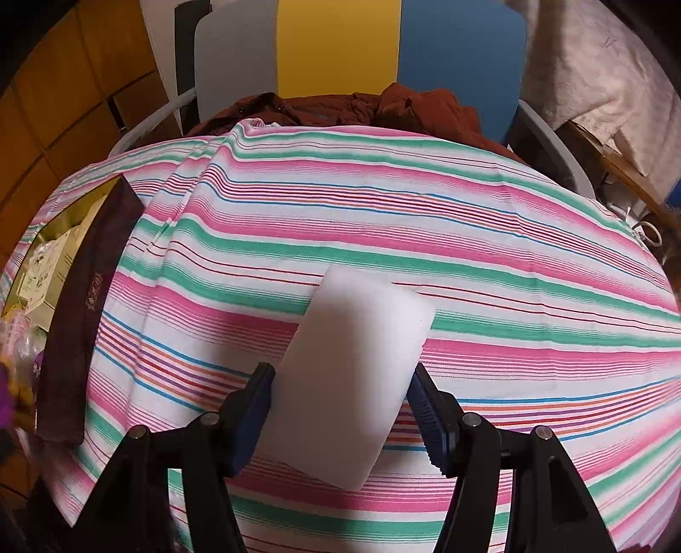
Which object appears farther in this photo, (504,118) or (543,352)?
(504,118)

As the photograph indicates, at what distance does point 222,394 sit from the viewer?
146 mm

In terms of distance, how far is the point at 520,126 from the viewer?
0.486 m

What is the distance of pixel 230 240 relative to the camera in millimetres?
207

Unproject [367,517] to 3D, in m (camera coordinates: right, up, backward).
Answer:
(0.016, -0.125, -0.109)

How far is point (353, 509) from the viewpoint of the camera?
112 mm

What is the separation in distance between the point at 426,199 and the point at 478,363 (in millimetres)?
153

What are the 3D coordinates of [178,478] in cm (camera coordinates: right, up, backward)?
(-10.3, -11.6, -11.4)

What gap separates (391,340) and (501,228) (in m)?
0.183

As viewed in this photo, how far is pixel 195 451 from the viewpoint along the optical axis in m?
0.055

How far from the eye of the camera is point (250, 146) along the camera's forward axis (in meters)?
0.282

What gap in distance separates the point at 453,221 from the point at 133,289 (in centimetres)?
29.3

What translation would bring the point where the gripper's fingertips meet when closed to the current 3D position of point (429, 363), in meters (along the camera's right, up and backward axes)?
(0.056, -0.005, -0.027)

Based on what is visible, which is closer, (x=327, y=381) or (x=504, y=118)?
(x=327, y=381)

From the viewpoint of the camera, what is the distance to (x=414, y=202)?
0.222 meters

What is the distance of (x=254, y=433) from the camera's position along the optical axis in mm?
79

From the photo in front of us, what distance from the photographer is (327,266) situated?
19.1 centimetres

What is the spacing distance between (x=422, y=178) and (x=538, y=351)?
19.6 centimetres

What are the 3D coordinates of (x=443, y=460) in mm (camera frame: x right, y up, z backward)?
(32, -50, -64)

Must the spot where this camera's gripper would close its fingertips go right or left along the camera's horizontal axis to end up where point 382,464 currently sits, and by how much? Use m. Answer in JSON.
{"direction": "right", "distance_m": 0.023}

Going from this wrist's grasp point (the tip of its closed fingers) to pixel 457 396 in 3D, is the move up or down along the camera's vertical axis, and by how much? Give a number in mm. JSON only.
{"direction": "down", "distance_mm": 25}

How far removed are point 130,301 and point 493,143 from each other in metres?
0.467

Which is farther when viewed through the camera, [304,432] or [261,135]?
[261,135]

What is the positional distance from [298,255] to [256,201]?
3.24 inches

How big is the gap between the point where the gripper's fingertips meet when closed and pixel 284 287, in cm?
8.0

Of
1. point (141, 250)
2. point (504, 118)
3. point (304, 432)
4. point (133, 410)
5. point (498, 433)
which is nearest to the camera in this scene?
point (498, 433)

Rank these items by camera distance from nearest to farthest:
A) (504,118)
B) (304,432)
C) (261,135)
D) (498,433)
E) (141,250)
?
(498,433) → (304,432) → (141,250) → (261,135) → (504,118)
